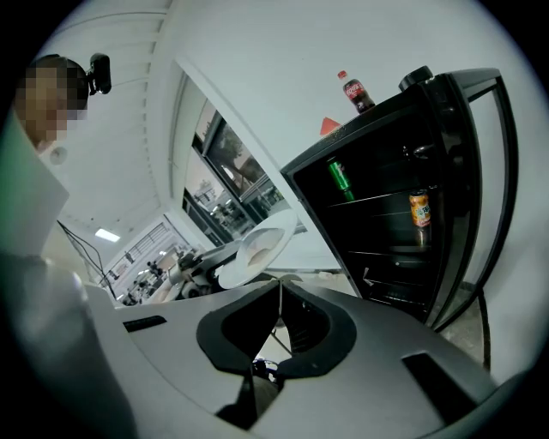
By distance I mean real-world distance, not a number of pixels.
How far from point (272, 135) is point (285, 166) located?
449 millimetres

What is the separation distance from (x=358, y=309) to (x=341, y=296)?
1.6 cm

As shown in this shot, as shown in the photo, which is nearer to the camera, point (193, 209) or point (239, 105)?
point (239, 105)

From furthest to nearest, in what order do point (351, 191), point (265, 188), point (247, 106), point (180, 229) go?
point (180, 229), point (265, 188), point (247, 106), point (351, 191)

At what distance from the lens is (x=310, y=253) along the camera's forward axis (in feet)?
3.692

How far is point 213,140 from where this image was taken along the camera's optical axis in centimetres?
125.4

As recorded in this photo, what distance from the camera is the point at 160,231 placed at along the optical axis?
3537mm

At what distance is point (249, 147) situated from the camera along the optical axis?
0.764 m

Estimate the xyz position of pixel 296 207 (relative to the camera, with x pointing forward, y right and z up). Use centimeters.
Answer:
(87.6, 11.1, 7.8)

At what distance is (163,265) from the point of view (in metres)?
3.508

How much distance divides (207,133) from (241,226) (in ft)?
5.257

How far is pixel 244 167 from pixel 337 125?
1.159 meters

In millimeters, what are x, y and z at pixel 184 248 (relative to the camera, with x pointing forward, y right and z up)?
(3941, -3392, -1064)

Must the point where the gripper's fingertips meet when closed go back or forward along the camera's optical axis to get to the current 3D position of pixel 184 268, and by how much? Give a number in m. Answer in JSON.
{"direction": "forward", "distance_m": 0.075}

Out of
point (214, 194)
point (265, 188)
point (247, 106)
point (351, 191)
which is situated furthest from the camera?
point (214, 194)

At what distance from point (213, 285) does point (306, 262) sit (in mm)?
1174

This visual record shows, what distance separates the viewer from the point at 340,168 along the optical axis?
0.374 metres

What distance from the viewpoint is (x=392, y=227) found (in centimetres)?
46.4

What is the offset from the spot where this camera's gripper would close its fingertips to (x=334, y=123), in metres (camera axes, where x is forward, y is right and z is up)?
(0.267, 0.195, 0.384)

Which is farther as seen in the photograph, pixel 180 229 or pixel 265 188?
pixel 180 229

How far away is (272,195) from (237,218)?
3.290ft

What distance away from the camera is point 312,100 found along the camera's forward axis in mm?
437

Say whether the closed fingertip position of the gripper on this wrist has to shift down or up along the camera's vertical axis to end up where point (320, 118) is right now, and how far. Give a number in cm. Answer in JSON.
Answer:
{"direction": "up", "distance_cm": 49.2}

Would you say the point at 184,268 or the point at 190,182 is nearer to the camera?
the point at 184,268

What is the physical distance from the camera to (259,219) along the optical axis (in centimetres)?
177.8

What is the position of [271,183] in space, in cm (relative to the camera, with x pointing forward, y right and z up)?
(124.2, -8.5, 34.8)

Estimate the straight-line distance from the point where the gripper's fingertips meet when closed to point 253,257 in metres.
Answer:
0.067
